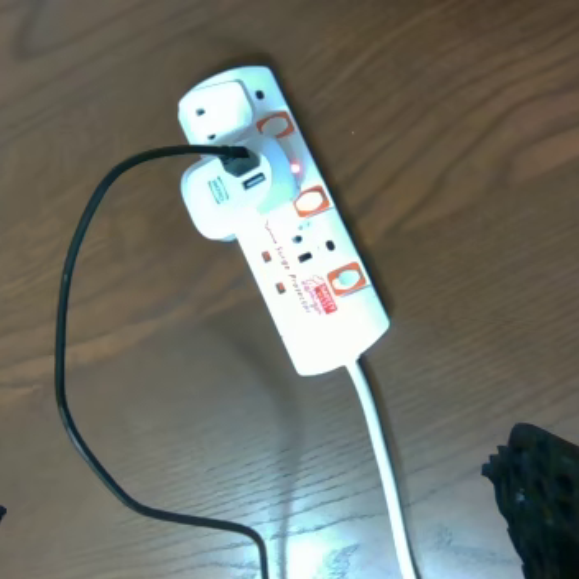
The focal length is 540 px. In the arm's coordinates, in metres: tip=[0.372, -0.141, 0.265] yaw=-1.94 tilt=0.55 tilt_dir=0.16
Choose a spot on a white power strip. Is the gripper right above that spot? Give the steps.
White power strip: at (329, 326)
Spot straight below the gripper: (332, 363)
Offset right in the image ≈ -0.001 m
Offset up in the image ≈ 0.024 m
Image right, in the arm's axes = (cos(yaw), sin(yaw)) = (cos(-1.94), sin(-1.94)) = (-0.361, -0.933)
Image up, in the arm's axes = (-sin(yaw), cos(yaw)) = (0.933, -0.361)
Move = offset right × image right + offset up × image up = -0.001 × (-0.361, -0.933) + 0.024 × (0.933, -0.361) = (0.023, -0.008) m
Goal = tip + move = (0.372, -0.141) + (0.023, -0.008) = (0.395, -0.149) m
Length of the move = √(0.023² + (-0.008)²) = 0.024 m
Lined up (within 0.02 m)? 0.024 ≥ 0.02, so no
